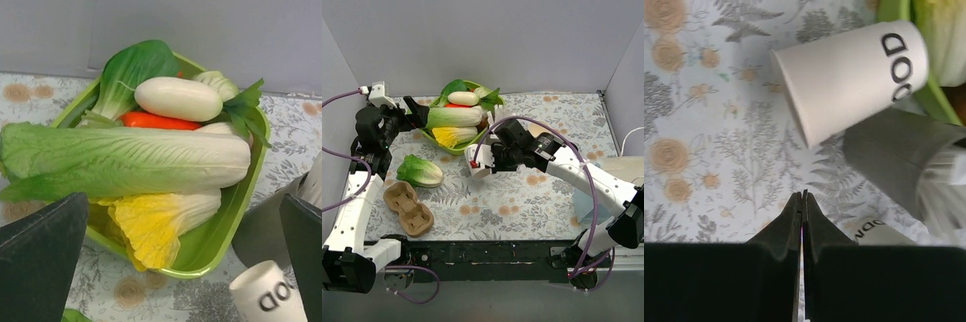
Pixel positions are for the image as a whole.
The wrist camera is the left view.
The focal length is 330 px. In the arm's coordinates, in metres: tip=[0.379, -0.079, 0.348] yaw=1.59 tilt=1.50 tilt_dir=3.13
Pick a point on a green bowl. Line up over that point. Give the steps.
Green bowl: at (216, 247)
Where the gripper would land: (93, 319)
Error right in the picture ≈ 0.139 m
Error up in the picture ≈ 0.091 m
Picture right, in the arm's axes = (cos(yaw), sin(yaw)) = (cos(1.59), sin(1.59)) = (-0.019, 1.000)
Picture up, in the arm's axes = (-sin(yaw), cos(yaw)) = (-1.000, -0.019)
Move = error right * picture right + error up * picture up = 0.139 * (-0.019, 1.000) + 0.091 * (-1.000, -0.019) = (-0.094, 0.137) m
New position = tip + move = (0.379, -0.079) + (-0.094, 0.137) = (0.285, 0.058) m
Length of the move = sqrt((-0.094)^2 + 0.137^2) = 0.166 m
Lined up to begin with (within 0.02 m)? 0.166 >= 0.02, so no
